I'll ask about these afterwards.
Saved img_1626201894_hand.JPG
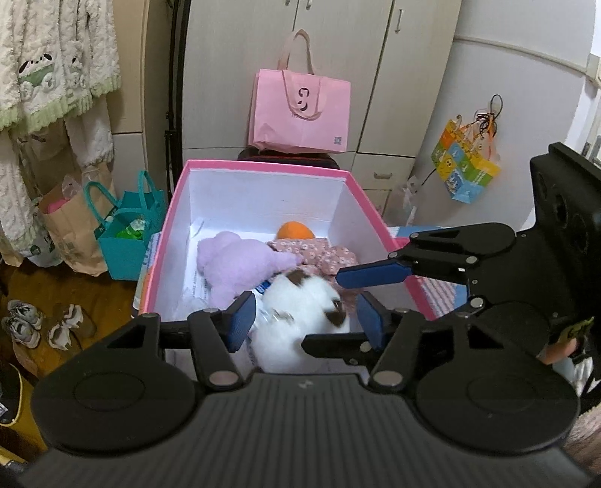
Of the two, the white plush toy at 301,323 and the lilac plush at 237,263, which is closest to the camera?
The white plush toy.
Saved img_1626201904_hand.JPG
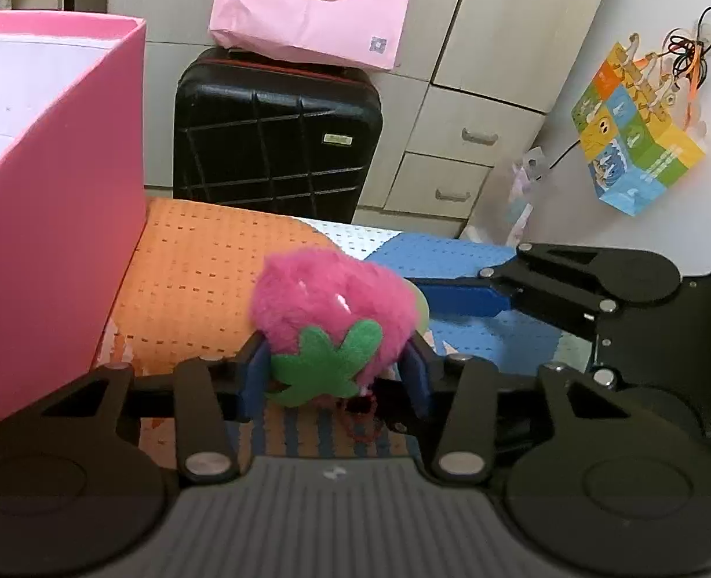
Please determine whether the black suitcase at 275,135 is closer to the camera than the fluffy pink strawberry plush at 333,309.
No.
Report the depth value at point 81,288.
12.9 centimetres.
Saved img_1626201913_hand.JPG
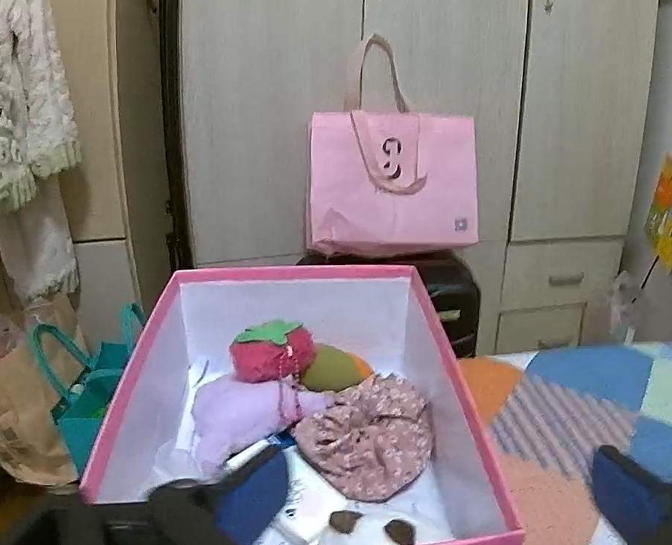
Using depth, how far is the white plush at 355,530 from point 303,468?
9.7 centimetres.
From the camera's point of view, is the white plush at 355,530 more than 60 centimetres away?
No.
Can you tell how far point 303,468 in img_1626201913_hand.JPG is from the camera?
35.2 centimetres.
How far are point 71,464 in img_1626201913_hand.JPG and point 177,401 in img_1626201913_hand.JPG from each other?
76.2 centimetres.
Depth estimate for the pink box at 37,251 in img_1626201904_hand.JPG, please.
9.1 centimetres.
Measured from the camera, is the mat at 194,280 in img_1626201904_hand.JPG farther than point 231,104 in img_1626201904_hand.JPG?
No.
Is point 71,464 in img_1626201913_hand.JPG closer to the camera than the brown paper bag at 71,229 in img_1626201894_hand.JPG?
No.
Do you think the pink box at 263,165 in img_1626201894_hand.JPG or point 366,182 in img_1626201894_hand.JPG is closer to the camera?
The pink box at 263,165 in img_1626201894_hand.JPG.
